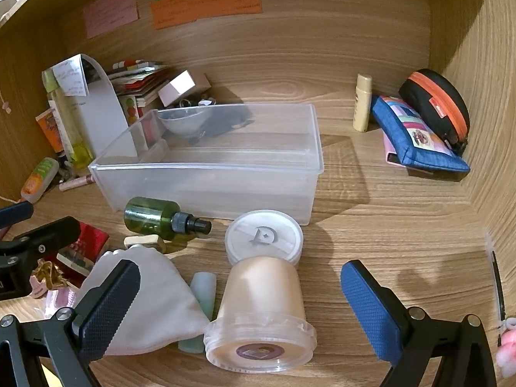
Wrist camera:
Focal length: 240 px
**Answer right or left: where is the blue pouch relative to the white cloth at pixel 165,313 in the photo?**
Right

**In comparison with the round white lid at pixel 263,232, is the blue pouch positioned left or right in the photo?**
Right

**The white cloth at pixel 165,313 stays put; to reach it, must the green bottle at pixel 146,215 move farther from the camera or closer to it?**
Closer

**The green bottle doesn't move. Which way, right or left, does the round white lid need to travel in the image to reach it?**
Left

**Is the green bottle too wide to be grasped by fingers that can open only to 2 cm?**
Yes

